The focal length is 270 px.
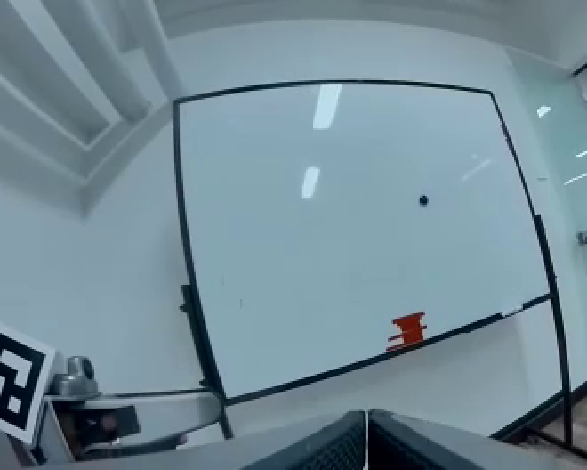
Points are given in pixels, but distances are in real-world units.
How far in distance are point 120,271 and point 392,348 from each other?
1.077m

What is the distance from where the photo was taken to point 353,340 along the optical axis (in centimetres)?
67.8

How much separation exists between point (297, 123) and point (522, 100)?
155.4 centimetres

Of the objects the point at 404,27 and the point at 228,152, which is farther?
the point at 404,27

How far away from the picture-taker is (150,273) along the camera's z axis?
1.066m

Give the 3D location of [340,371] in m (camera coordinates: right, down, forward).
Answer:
(0.114, 0.364, 0.660)

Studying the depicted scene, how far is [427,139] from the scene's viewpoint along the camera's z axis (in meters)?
0.831

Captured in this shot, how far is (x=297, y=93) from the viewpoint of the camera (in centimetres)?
86.7

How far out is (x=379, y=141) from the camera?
82.4 cm

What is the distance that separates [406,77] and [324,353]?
1394mm

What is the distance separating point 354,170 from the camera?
0.799 metres

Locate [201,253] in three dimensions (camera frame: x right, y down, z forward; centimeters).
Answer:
(-24.7, 4.6, 74.2)

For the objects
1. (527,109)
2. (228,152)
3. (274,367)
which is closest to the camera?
(274,367)

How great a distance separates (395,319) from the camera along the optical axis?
690 mm

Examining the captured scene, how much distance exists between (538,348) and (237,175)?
1.552m

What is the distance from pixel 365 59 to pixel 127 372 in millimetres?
1798

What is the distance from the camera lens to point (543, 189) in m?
1.118

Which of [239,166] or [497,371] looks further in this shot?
[497,371]

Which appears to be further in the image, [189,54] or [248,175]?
[189,54]

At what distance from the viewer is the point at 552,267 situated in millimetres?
712

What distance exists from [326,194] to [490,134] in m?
0.710

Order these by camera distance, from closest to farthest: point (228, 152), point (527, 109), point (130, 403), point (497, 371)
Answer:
point (130, 403) → point (228, 152) → point (497, 371) → point (527, 109)

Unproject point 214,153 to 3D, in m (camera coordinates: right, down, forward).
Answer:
(-0.235, -0.237, 0.813)
